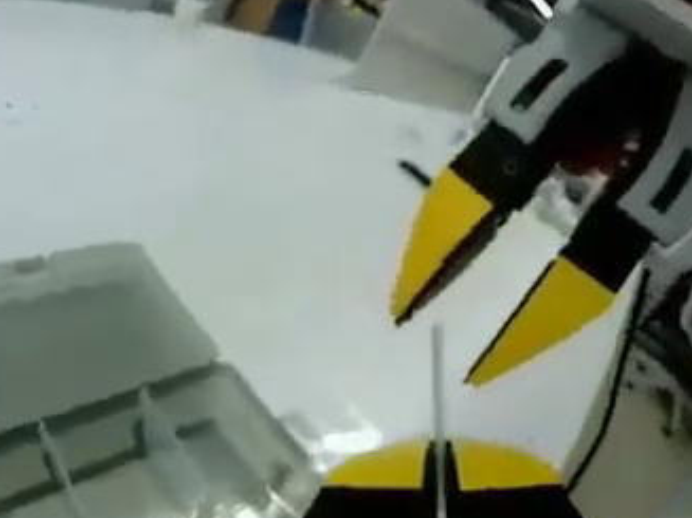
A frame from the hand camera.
- camera distance: point x=508, y=487 less than the white tabletop located at x=117, y=136? Write 1 for yes and 0 for no.
- 1
- What is the depth value of point x=96, y=79? I need it in cm. Reply in plain English.
- Maybe 51.9 cm.
- Compute the depth of point x=587, y=17 in camera coordinates. I need it in cm. Reply in plain English.
- 12.5 cm from the camera.
